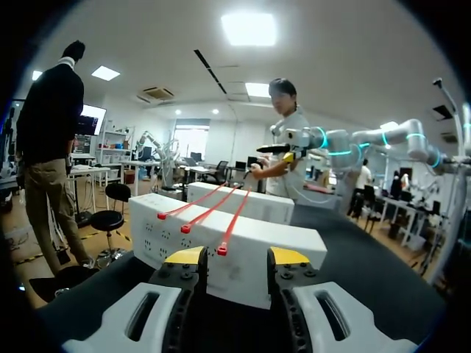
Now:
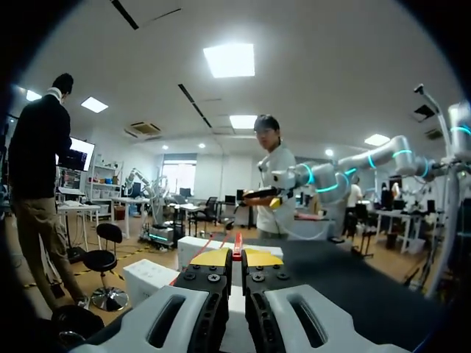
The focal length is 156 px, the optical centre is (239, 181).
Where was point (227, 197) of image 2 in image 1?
[237, 163]
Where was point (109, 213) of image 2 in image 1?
[118, 178]
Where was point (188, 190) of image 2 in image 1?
[199, 154]
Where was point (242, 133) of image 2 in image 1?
[257, 101]
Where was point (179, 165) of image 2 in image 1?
[192, 130]
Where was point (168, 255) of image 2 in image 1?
hidden
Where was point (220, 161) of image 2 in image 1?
[233, 127]
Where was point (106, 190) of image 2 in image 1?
[116, 154]
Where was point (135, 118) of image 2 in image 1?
[148, 84]
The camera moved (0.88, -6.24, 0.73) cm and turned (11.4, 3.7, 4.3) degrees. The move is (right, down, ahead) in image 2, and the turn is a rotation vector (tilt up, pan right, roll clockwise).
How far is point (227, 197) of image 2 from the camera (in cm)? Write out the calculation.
Same point in image 1: (237, 163)
Lens distortion: small
With the camera's turn undone = (237, 163) rotated by (-11.4, -3.7, -4.3) degrees = (227, 195)
Disparity in y = 195 − 197 = -2 px, too small to triangulate
Depth by eye ≈ 493.2 cm
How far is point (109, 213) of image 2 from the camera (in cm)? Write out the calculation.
Same point in image 1: (118, 178)
Lens distortion: too large to triangulate
Depth by eye ≈ 317.9 cm
